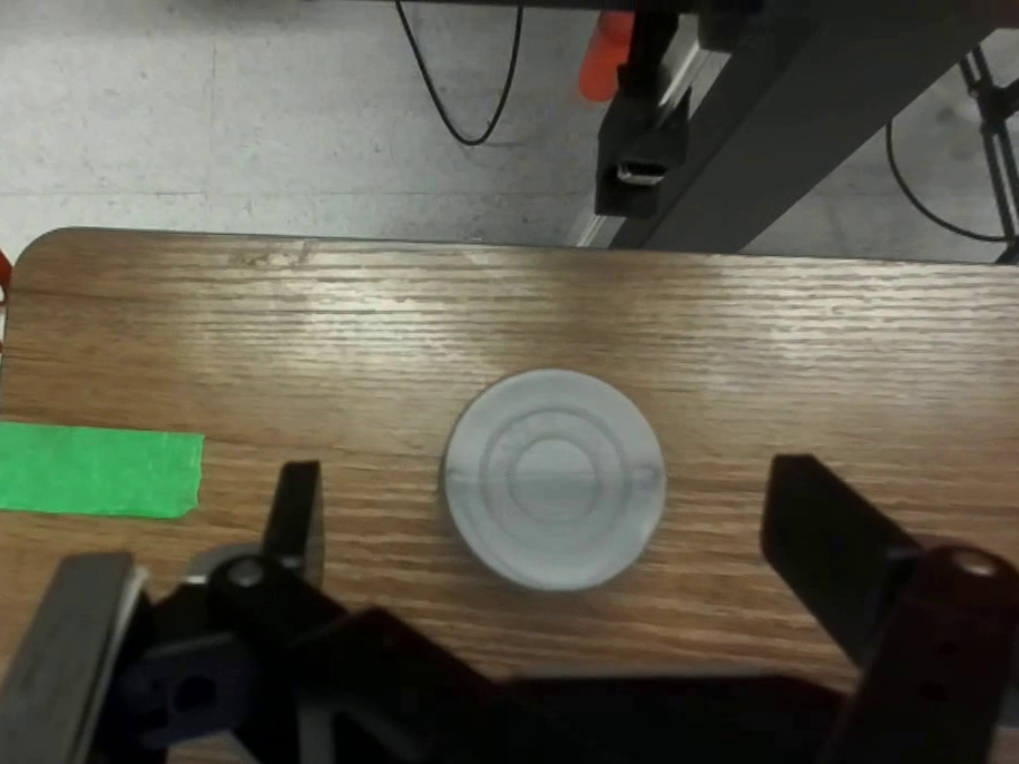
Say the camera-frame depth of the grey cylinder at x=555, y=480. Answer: 16.4 cm
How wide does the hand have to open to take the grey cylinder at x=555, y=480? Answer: 4.5 cm
